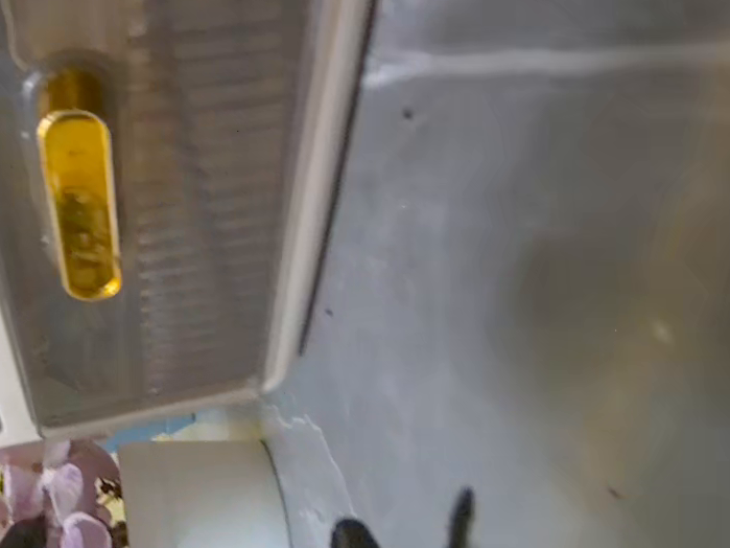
**which of point (330, 101) and point (7, 140) does the camera see from farther away
Format: JSON**
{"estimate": "point (330, 101)"}

**what is distance of point (143, 196) to the camera
In cm, please. Format: JSON**
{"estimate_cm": 14.3}

**How far is point (437, 199) away from point (537, 165) (cm)? Format: JSON**
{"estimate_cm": 2.9}

**So which is further, point (537, 165) or point (28, 185)? Format: JSON**
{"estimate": "point (28, 185)"}

**what's the real distance point (94, 441) to point (7, 140)
In cm, please. Format: JSON**
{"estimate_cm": 18.4}

**Point (94, 441): how much farther than point (437, 199) (cm)? Format: JSON**
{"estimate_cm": 14.2}

**Roughly how far is point (28, 185) from point (143, 196) in the actual scene (cm)? Format: JSON**
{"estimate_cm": 2.5}

